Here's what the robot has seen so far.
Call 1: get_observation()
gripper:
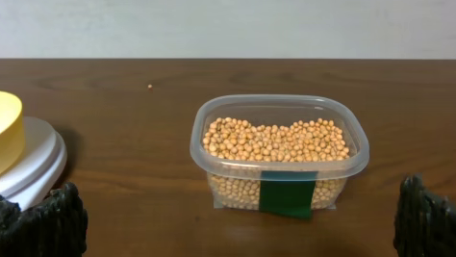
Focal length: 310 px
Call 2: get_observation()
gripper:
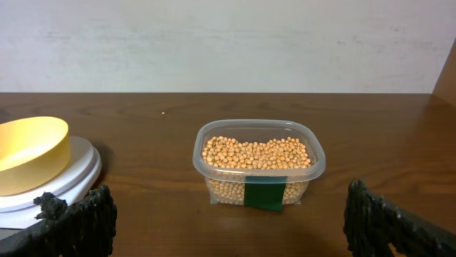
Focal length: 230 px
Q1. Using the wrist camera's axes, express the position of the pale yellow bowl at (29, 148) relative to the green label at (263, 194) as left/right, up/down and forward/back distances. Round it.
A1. Left: 32 centimeters; up: 5 centimeters; forward: 5 centimeters

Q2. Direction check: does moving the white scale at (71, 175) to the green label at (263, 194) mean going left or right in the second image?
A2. Right

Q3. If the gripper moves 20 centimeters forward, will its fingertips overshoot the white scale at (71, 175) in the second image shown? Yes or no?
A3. Yes

